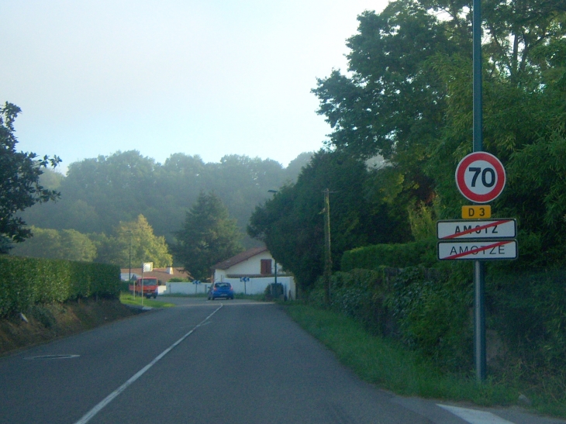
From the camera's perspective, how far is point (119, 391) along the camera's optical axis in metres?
8.68

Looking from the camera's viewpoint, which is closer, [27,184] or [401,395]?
[401,395]

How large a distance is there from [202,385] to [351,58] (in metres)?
18.7

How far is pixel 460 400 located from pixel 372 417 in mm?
1434

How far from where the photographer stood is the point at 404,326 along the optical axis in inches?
486

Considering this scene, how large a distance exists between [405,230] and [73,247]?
1717 inches

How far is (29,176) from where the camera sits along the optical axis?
54.8 feet

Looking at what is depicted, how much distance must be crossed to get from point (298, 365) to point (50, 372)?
4751mm

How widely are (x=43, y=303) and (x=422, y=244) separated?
13.9 meters

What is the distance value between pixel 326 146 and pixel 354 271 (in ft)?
21.0

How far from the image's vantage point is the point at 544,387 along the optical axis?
25.0 ft

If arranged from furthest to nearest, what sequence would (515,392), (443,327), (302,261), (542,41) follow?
(302,261)
(542,41)
(443,327)
(515,392)

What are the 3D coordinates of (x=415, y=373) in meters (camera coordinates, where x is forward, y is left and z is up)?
(9.02, -2.04, -2.49)

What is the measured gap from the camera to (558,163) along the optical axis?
7688 mm

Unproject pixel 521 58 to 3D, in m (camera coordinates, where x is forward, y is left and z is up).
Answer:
(21.77, -8.90, 5.73)

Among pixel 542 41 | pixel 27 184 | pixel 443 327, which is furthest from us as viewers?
pixel 542 41

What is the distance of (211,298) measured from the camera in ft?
186

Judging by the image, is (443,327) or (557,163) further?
(443,327)

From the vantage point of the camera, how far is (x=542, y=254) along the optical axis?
8508 millimetres

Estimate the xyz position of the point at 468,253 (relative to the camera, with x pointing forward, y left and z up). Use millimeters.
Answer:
(8273, -2634, -583)

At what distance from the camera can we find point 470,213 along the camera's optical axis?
841cm

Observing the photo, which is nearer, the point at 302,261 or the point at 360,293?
the point at 360,293

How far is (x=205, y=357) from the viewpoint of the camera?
12742mm
